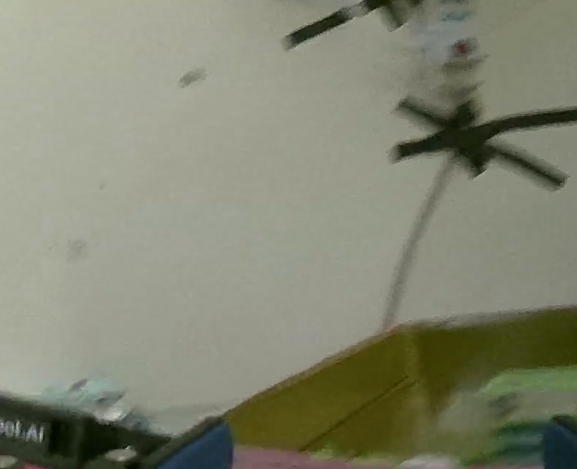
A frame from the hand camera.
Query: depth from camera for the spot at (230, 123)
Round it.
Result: It's 62 centimetres away.
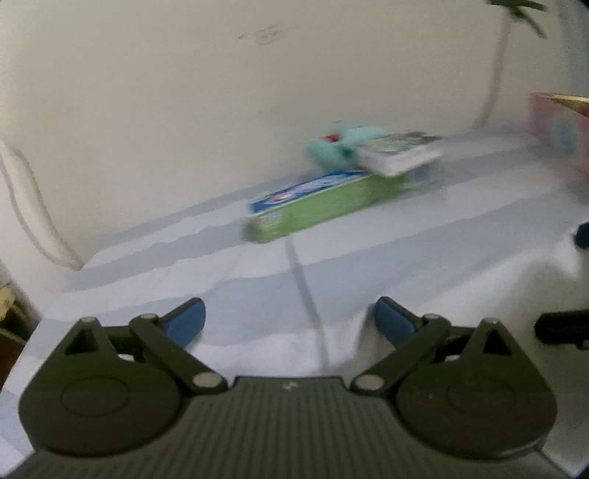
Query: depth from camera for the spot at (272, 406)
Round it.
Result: It's 5 centimetres away.
